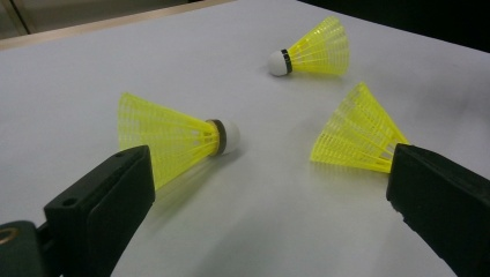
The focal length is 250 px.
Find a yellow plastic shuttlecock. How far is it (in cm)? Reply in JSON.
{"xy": [184, 139], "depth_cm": 15.8}
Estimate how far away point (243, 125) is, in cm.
22.3
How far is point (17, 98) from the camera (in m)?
0.233
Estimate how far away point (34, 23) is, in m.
0.937
